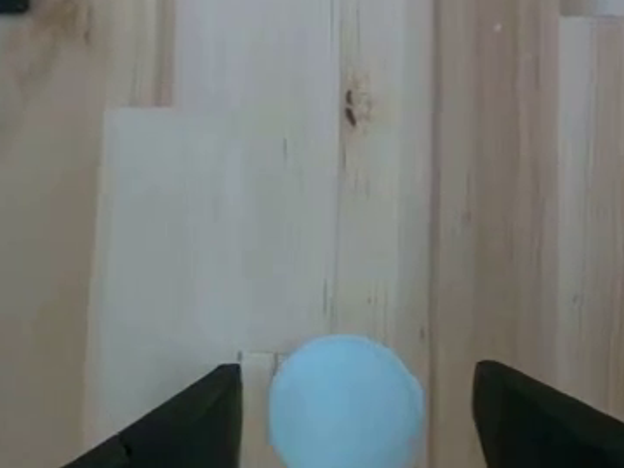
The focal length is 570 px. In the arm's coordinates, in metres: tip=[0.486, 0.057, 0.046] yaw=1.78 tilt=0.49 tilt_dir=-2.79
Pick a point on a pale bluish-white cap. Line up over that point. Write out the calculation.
Pale bluish-white cap: pixel (343, 413)
Where the gripper would land: (358, 390)
Error right in the image ≈ -0.003 m
Error up in the image ≈ -0.003 m
Image right, in the arm's axes = (cos(yaw), sin(yaw)) = (cos(1.78), sin(1.78)) = (-0.208, 0.978)
Image up, in the arm's axes = (-sin(yaw), cos(yaw)) = (-0.978, -0.208)
Move = error right × image right + error up × image up = -0.003 × (-0.208, 0.978) + (-0.003) × (-0.978, -0.208) = (0.004, -0.002) m
Goal = tip + move = (0.486, 0.057) + (0.004, -0.002) = (0.490, 0.055) m
Distance to move = √(0.004² + (-0.002)²) = 0.004 m
Lined up already (within 0.02 m)? 0.004 < 0.02, so yes
